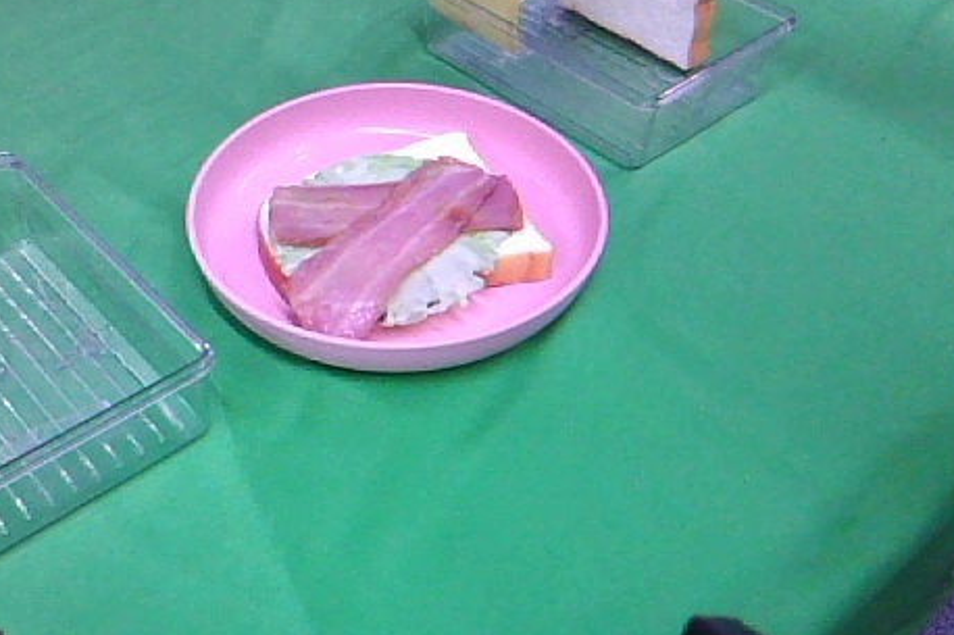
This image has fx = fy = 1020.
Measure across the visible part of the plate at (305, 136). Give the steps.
Physical size ≈ 20.7 cm
Edge pixels: (188, 227), (607, 227)
Apparent size = 607 - 188 = 419 px
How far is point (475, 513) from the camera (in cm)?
43.3
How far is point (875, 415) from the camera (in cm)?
46.6
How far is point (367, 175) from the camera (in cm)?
53.7
